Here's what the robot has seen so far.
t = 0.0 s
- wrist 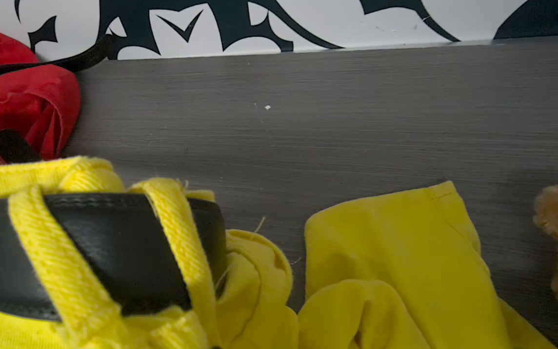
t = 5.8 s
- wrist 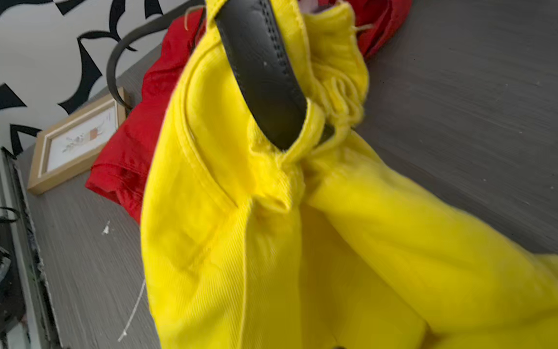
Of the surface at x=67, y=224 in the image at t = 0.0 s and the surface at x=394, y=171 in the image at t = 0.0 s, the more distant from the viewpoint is the surface at x=394, y=171 in the image at t = 0.0 s.
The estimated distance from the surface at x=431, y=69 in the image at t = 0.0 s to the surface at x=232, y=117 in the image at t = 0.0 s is 10.4 in.
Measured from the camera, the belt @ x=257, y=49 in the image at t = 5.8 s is 5.6 in away.
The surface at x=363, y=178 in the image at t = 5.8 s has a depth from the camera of 7.3 in.
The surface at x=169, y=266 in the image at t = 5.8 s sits 6.8 in from the camera.
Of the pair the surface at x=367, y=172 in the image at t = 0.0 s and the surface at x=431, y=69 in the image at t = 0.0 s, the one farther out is the surface at x=431, y=69 in the image at t = 0.0 s.
